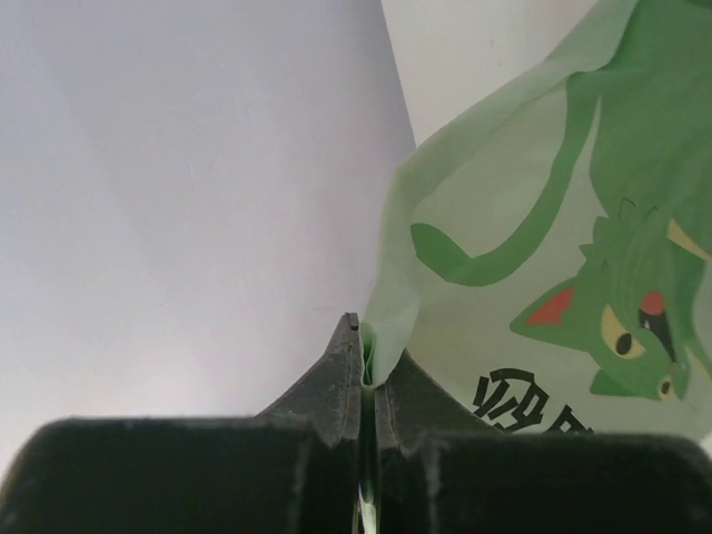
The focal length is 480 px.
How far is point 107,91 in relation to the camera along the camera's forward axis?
0.650m

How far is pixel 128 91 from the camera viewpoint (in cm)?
65.9

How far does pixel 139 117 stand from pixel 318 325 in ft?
1.394

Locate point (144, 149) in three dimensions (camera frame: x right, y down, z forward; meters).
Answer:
(-0.297, -0.165, 0.683)

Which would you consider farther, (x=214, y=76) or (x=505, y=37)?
(x=214, y=76)

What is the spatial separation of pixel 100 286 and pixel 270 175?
29.8 cm

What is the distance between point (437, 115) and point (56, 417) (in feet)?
2.356

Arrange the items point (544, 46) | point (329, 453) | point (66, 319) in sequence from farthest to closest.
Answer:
point (66, 319)
point (544, 46)
point (329, 453)

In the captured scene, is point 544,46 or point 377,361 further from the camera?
point 544,46

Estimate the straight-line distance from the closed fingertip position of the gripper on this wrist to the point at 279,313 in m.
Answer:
0.681

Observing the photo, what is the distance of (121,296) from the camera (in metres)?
0.724

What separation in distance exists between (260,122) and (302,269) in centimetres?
24.2

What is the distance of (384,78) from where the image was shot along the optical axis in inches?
30.31

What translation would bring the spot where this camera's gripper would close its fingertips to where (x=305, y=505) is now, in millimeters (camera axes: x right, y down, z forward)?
(-8, 0, -114)

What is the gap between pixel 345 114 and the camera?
2.511ft

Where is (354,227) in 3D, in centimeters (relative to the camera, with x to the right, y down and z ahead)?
(-0.2, -6.7, 82.0)

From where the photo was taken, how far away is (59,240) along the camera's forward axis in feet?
2.221

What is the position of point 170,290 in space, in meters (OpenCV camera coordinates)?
(-0.284, 0.037, 0.745)

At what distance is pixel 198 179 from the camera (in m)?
0.718

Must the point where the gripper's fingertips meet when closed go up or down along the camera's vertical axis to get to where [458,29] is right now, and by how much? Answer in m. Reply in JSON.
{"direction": "up", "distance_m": 0.283}

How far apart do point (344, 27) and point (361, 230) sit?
32.0 centimetres

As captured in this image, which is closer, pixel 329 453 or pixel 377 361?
pixel 329 453

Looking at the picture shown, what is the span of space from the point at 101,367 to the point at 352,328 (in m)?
0.736

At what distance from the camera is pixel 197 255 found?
0.745 metres

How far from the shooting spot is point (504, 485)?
0.031m

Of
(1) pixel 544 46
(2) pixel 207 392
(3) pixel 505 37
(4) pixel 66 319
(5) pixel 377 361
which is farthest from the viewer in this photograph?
(2) pixel 207 392

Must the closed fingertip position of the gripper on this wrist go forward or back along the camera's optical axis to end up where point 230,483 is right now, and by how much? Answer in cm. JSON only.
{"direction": "back", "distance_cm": 11.8}
